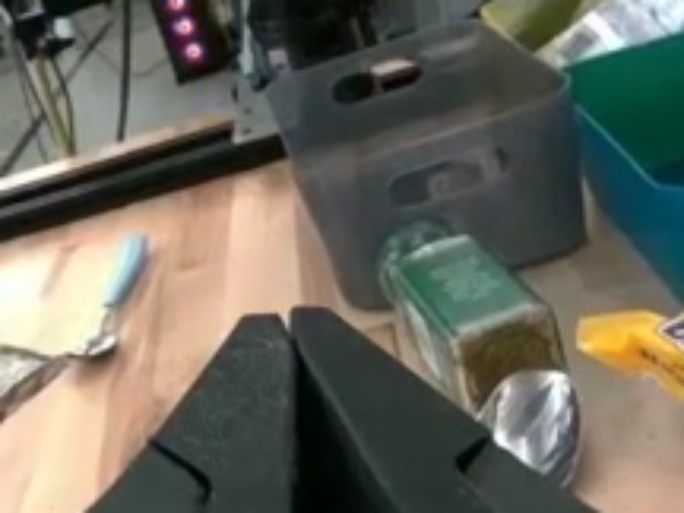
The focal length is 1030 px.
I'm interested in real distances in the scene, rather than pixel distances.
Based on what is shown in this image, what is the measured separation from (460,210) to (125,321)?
0.202 metres

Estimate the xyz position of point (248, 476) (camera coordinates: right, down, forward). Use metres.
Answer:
(-0.007, 0.015, 0.071)

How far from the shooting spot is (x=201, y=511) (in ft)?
0.215

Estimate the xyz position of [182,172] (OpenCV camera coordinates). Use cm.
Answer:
(-12.2, -6.3, 76.3)

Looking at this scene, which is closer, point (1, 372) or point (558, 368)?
point (558, 368)

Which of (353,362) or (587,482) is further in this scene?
(587,482)

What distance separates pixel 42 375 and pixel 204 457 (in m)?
0.500

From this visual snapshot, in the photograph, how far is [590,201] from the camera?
0.558m

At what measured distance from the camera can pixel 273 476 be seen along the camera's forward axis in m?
0.071

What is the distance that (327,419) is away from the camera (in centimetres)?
8.3

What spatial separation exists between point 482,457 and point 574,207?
18.24 inches

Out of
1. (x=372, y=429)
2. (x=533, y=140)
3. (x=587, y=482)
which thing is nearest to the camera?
(x=372, y=429)

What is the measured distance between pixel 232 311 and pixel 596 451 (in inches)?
9.18

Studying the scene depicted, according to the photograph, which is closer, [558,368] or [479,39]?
[558,368]

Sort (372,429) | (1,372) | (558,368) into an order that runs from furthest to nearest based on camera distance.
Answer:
(1,372) → (558,368) → (372,429)

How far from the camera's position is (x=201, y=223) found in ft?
2.245

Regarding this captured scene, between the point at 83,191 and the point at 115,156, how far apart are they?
0.187 feet

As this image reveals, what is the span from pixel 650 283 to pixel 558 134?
8.7cm

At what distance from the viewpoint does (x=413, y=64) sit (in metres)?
0.680

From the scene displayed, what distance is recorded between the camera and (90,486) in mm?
443

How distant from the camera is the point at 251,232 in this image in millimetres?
651

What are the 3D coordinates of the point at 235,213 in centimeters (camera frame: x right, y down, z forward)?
(-7.3, -2.9, 68.6)

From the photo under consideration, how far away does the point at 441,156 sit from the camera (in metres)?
0.515
